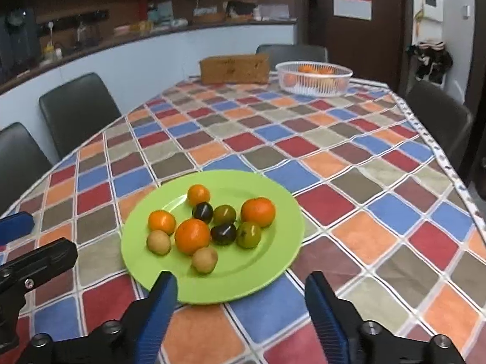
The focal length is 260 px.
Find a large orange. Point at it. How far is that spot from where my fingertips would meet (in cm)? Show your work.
Where the fingertips would meet: at (243, 277), depth ≈ 12.9 cm
Large orange: at (193, 235), depth ≈ 27.4 cm
Forward = object depth − fingertip depth = 27.4 − 12.9 = 14.5 cm
Right of the fingertips ≈ -5.2 cm
Down from the fingertips ≈ -0.4 cm
Straight-line distance = √(forward² + right² + down²) = √(14.5² + (-5.2)² + (-0.4)²) = 15.4 cm
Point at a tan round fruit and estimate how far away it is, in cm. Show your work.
Pixel: (205, 258)
Edge pixels: (204, 247), (204, 273)
Size in the image = 273 − 247 = 26 px
Real size ≈ 2.7 cm
Distance = focal length × real size ÷ size in the image = 260 × 2.7 ÷ 26 = 27.0 cm
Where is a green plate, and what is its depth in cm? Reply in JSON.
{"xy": [243, 272], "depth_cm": 25.9}
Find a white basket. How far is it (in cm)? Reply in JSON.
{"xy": [323, 86], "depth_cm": 73.8}
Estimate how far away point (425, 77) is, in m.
1.45
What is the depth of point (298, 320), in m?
0.23
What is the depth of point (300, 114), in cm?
62.1
